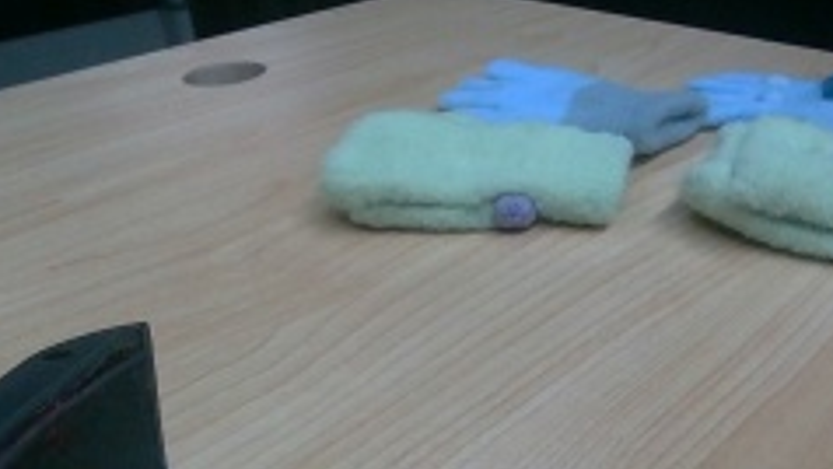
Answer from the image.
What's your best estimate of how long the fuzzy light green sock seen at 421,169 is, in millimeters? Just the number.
109
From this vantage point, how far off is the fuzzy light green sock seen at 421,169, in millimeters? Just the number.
277
